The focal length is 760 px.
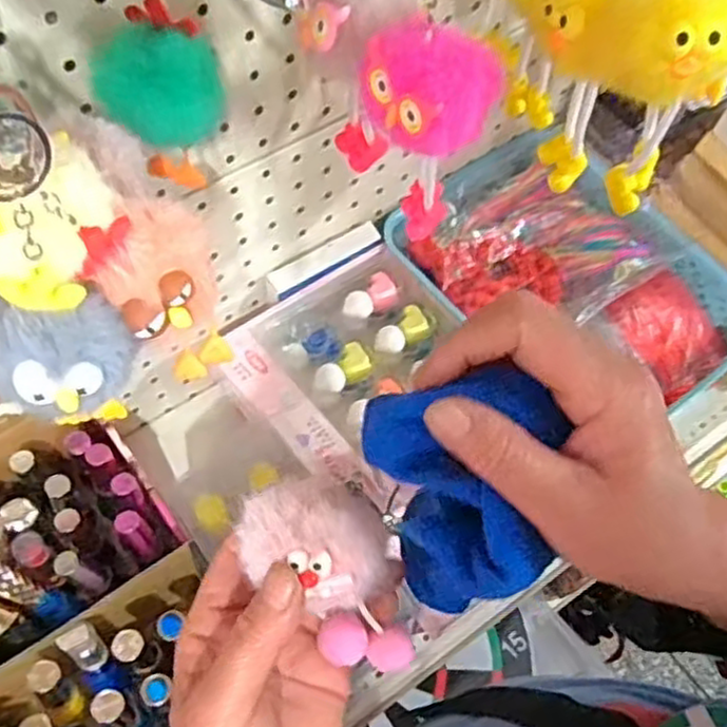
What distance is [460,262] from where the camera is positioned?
62.3cm

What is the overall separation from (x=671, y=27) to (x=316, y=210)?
318 mm

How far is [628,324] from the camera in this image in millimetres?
607

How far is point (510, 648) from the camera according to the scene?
0.716 meters

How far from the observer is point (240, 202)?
536 mm

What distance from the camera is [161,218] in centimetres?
31.9

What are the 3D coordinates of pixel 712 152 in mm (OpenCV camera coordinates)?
(266, -154, 598)

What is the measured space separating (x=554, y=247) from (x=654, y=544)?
0.428 metres

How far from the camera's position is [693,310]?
0.617 metres

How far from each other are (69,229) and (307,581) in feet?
0.511

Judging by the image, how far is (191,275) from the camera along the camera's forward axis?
0.320 metres

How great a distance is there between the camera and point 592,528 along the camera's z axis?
10.17 inches

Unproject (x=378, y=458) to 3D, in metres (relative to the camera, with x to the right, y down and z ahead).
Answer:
(0.006, 0.038, 0.283)

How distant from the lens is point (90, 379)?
303 millimetres

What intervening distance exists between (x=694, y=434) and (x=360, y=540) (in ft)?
1.546

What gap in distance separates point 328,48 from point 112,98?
0.329ft

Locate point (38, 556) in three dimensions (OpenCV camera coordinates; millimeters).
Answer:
(-222, 136, 515)
